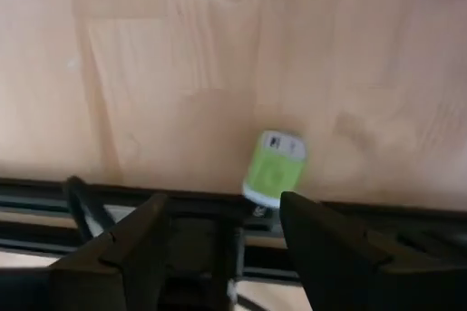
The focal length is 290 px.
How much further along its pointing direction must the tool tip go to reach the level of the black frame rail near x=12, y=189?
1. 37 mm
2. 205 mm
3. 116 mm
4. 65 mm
3
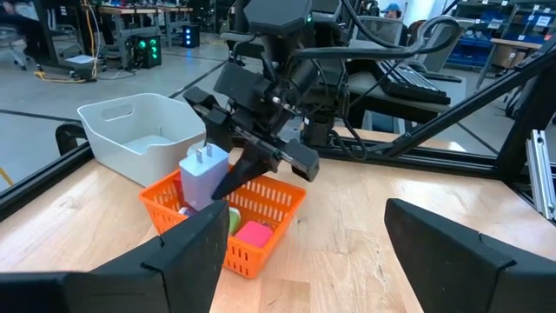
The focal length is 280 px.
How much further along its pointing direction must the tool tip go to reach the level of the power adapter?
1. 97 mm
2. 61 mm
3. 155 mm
3
